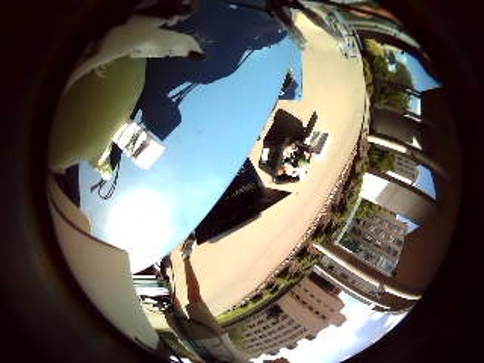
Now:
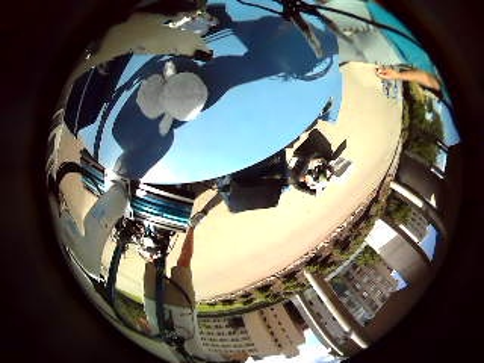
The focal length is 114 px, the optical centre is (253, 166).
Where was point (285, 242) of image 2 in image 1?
[284, 229]
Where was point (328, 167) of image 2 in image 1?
[305, 147]
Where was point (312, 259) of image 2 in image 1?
[316, 231]
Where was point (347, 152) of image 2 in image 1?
[319, 124]
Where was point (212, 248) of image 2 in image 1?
[217, 263]
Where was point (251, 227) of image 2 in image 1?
[246, 231]
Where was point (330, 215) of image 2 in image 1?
[319, 188]
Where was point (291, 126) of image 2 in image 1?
[218, 155]
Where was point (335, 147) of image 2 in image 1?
[305, 122]
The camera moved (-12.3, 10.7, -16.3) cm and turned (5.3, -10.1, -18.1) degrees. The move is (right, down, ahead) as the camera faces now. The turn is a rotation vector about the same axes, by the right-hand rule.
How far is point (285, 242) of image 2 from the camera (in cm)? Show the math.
Match in image 1: (284, 229)
Lens distortion: too large to triangulate
Estimated depth ~ 216.6 cm
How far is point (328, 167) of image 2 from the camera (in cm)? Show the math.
Match in image 1: (305, 147)
Lens distortion: too large to triangulate
Estimated depth ~ 115.3 cm
